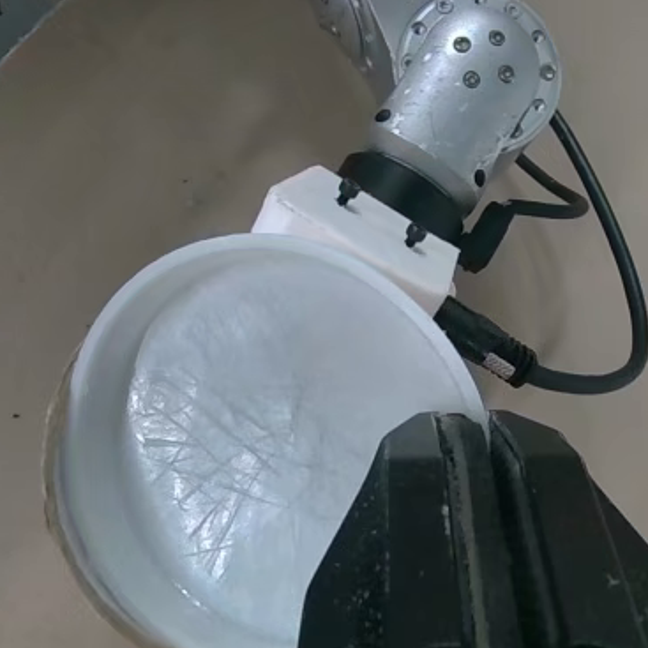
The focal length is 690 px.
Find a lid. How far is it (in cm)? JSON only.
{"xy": [265, 438], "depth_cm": 11.2}
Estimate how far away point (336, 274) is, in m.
0.108
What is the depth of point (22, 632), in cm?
21.5
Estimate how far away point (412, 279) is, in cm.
16.9
